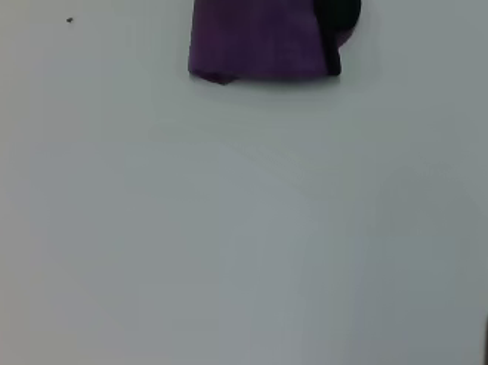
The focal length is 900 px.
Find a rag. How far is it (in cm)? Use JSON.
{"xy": [269, 8], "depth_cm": 57.6}
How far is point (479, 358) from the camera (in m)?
0.48
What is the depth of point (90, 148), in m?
0.54
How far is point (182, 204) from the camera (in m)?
0.52
